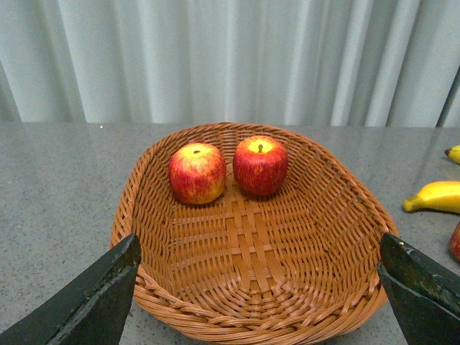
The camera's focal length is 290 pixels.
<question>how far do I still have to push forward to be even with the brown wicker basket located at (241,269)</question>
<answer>about 11.0cm</answer>
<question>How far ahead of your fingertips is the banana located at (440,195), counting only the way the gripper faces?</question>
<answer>about 22.2cm</answer>
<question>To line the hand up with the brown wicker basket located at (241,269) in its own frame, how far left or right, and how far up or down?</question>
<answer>0.3cm to the right / 13.8cm down</answer>
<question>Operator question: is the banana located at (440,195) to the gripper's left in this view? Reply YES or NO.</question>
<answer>NO</answer>
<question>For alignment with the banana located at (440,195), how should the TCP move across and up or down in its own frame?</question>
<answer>25.9cm to the right / 13.2cm down</answer>
